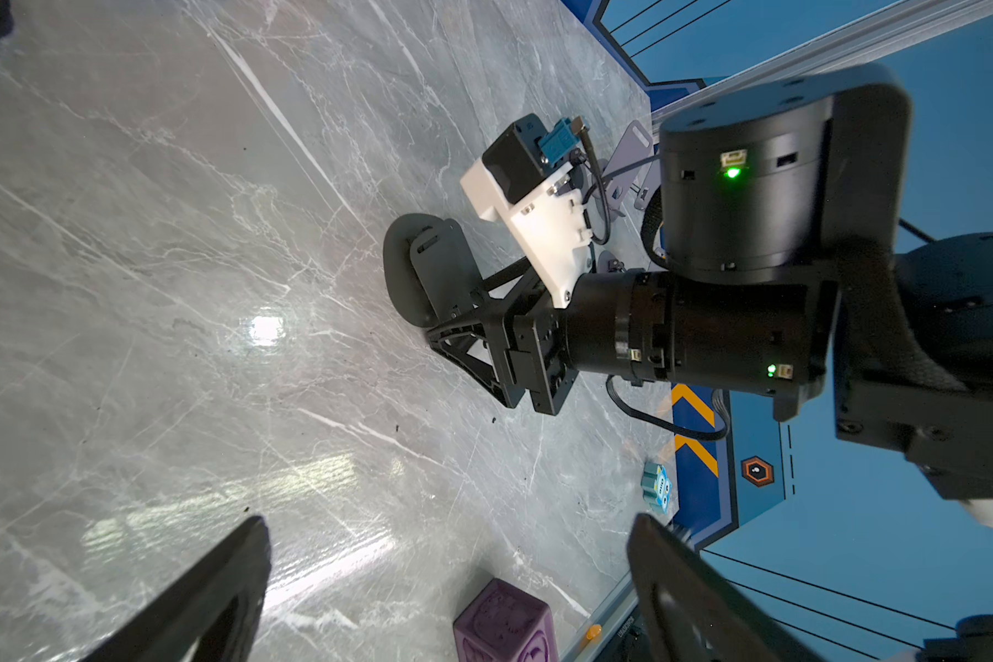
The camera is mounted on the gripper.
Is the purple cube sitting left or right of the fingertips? Right.
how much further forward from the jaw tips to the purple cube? 8.6 cm.
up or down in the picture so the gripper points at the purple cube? Down.
